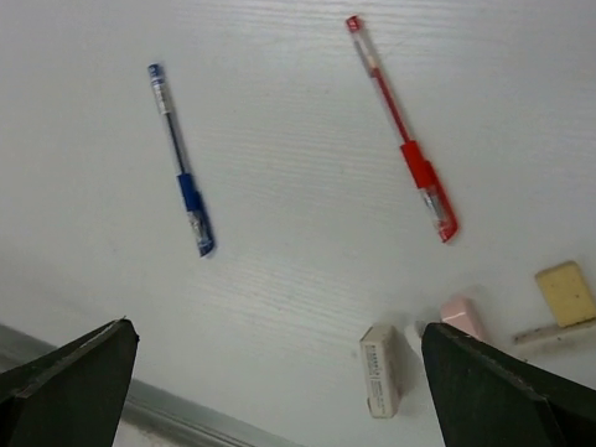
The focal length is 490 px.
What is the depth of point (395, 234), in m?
0.32
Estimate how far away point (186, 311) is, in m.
0.41
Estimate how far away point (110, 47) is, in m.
0.38
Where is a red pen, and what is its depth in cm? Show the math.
Position in the image: (421, 170)
Opposite edges: (352, 18), (453, 237)
Size in pixels = sqrt((453 - 352)^2 + (237 - 18)^2) = 241 px
Physical size ≈ 14.7 cm
Distance from the camera = focal length * physical size / size in pixels = 490 * 14.7 / 241 = 29.9 cm
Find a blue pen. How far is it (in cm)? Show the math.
Position in the image: (193, 201)
Opposite edges: (151, 64), (209, 253)
Size in pixels = sqrt((209 - 151)^2 + (253 - 64)^2) = 198 px
Physical size ≈ 14.7 cm
Distance from the camera = focal length * physical size / size in pixels = 490 * 14.7 / 198 = 36.4 cm
